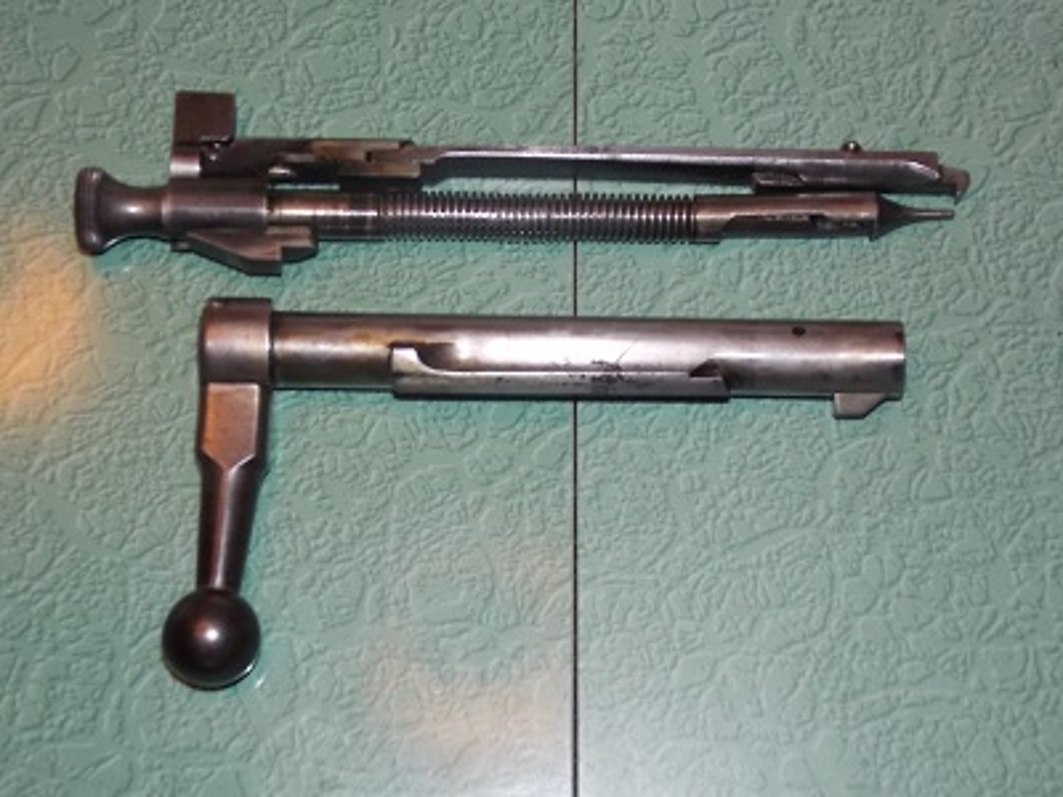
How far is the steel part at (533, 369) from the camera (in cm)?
45.8
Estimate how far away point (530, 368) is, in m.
0.45
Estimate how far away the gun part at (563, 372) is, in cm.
45.8
